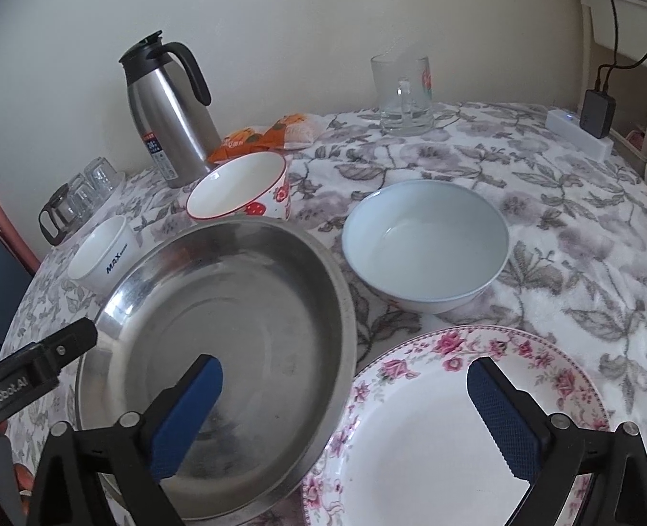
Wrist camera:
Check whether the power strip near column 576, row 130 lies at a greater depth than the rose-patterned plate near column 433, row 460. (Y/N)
Y.
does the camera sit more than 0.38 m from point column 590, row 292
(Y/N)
N.
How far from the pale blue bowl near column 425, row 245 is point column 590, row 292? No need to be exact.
About 15 cm.
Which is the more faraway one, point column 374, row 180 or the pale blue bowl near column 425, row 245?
Point column 374, row 180.
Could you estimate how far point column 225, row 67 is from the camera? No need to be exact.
About 46 cm.
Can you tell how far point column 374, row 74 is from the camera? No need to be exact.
About 34 cm.
